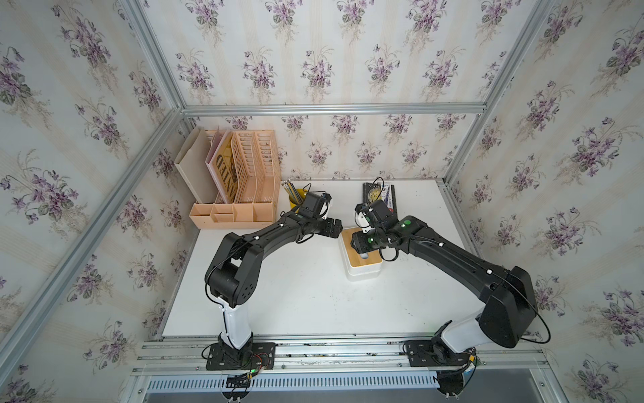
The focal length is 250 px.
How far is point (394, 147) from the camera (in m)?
1.146
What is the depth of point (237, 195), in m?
1.070
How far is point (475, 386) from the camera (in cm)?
68.6
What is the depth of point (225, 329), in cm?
58.9
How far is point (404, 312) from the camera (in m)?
0.839
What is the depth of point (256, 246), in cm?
52.0
